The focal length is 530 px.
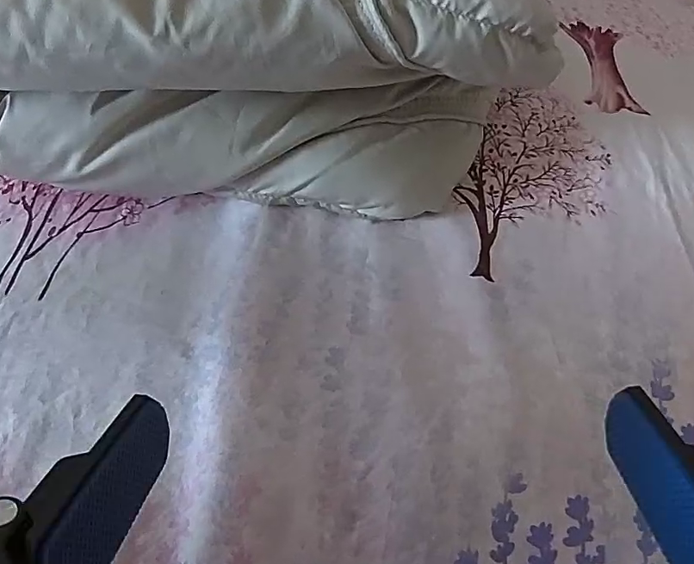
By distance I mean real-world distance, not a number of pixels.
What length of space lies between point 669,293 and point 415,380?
105 millimetres

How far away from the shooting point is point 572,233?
191 millimetres

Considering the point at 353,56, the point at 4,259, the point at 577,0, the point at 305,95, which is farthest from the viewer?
the point at 577,0

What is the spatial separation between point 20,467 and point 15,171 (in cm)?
10.6

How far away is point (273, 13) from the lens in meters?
0.125

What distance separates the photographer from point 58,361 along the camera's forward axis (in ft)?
0.526

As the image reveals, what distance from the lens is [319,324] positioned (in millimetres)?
169

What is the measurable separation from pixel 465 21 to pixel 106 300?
147 millimetres

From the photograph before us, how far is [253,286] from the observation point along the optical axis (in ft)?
0.579

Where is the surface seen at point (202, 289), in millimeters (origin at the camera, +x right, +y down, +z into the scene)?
(-49, 3, 176)

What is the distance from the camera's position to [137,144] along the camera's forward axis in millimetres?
162

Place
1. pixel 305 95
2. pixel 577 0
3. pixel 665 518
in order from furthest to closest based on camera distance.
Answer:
pixel 577 0, pixel 305 95, pixel 665 518

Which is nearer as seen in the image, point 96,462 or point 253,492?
point 96,462

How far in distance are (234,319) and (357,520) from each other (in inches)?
2.90

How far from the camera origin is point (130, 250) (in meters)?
0.185

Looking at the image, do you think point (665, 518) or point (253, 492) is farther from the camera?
point (253, 492)

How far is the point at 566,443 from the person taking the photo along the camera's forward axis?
14.7 centimetres

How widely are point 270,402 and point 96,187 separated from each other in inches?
3.85

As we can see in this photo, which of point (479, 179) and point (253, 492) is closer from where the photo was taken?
point (253, 492)

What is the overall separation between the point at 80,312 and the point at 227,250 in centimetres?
5.8

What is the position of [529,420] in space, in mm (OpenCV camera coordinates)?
(55, 43, 151)

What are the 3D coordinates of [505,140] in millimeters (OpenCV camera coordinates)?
(69, -61, 219)

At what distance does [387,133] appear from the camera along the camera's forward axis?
168mm
